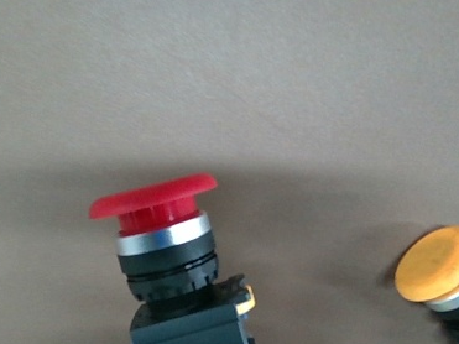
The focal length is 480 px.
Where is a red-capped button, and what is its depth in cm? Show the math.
Pixel: (157, 207)
Opposite edges: (150, 186), (160, 230)
Size in the image = √((160 - 150)² + (230 - 186)²) = 45 px
True size ≈ 1.3 cm
Distance = focal length × true size / size in the image = 480 × 1.3 / 45 = 13.9 cm
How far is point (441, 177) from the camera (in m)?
0.207
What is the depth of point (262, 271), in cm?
21.2
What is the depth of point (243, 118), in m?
0.198
